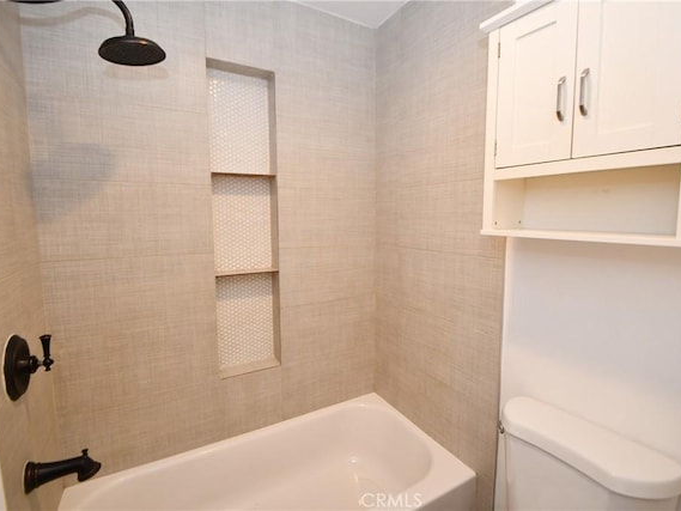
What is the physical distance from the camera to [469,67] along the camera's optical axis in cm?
127

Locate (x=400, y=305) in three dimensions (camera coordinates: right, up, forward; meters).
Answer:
(0.30, -0.25, 1.72)

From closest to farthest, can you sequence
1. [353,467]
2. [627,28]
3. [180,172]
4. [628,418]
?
[627,28] → [628,418] → [180,172] → [353,467]

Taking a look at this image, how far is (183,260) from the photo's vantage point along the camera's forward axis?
144 centimetres

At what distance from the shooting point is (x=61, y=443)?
1.33 meters

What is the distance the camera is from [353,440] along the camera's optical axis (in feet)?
6.08

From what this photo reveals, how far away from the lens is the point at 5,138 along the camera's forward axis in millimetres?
968

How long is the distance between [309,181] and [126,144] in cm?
74

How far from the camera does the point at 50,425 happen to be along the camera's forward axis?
1222 millimetres

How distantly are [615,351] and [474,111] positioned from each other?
0.90 m

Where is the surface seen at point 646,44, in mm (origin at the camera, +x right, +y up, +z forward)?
(667, 458, 742)

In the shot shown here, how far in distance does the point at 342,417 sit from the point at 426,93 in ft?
5.34

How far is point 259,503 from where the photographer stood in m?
1.59

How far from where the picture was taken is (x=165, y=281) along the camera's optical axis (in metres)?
1.42

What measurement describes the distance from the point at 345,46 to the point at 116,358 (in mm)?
1700

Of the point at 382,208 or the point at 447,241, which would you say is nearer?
the point at 447,241

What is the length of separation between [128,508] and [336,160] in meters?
1.70

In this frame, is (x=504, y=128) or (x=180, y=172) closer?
(x=504, y=128)

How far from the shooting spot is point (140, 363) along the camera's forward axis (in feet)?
4.64

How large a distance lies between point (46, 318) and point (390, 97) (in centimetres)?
168

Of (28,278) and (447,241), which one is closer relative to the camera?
(28,278)

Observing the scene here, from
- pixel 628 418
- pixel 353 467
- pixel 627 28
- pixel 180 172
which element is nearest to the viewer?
pixel 627 28

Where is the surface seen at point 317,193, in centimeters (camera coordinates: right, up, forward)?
(-11, 30, 169)
